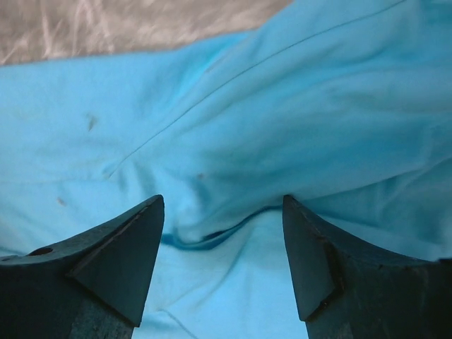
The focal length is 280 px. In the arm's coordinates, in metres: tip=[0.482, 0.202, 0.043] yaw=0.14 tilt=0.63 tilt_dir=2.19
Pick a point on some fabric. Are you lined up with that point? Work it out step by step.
Fabric: pixel (322, 106)
Spot straight below the gripper: (235, 187)
Offset right in the picture ≈ 0.046 m
Offset up in the picture ≈ 0.050 m
Picture right, in the arm's axes = (cos(yaw), sin(yaw)) = (cos(0.14), sin(0.14)) = (0.990, 0.140)
Picture up, in the arm's axes = (-sin(yaw), cos(yaw)) = (-0.140, 0.990)
Move = offset right · picture right + offset up · picture up = 0.046 · (0.990, 0.140) + 0.050 · (-0.140, 0.990) = (0.039, 0.056) m
Goal = tip + move = (0.482, 0.202) + (0.039, 0.056) = (0.521, 0.258) m
Distance to move = √(0.039² + 0.056²) = 0.068 m
Lined up (within 0.02 m)? 0.068 ≥ 0.02, so no
